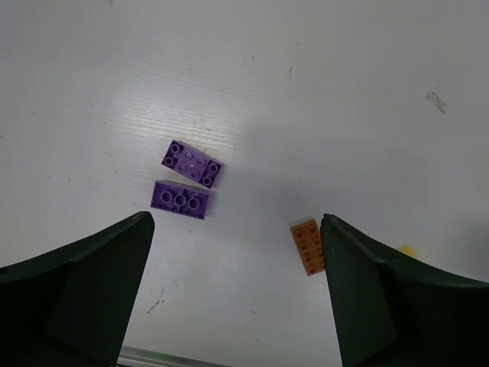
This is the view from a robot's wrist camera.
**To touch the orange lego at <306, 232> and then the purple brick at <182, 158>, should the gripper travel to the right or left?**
Left.

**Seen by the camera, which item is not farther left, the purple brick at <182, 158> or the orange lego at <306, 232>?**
The orange lego.

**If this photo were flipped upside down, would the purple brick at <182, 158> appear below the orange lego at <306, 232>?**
Yes.

